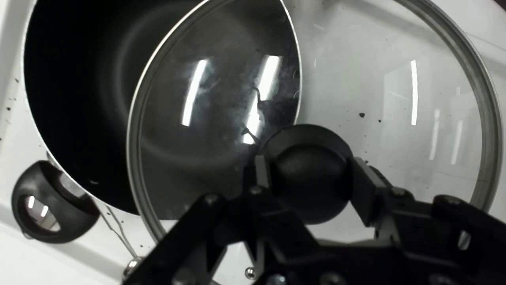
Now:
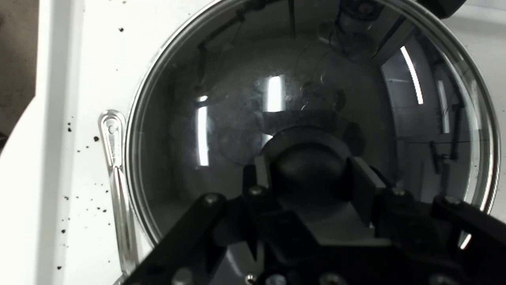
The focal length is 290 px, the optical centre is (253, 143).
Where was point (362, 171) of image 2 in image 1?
on the gripper
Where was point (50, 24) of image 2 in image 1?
out of view
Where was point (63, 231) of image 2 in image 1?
[9, 109]
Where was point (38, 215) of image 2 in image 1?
out of view
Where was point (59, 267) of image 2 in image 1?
[0, 140]
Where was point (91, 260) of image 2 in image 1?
[26, 141]
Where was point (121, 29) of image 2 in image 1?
out of view
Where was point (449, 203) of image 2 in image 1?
on the gripper
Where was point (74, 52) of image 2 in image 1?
out of view
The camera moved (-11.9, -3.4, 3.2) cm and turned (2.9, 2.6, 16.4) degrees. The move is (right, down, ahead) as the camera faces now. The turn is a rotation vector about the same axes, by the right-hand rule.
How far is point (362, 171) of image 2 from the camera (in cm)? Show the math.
In image 1: it moves with the camera, so can't triangulate
Estimated depth ≈ 14.9 cm
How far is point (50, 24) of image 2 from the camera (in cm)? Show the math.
In image 1: out of view, so can't triangulate
Estimated depth ≈ 30.2 cm
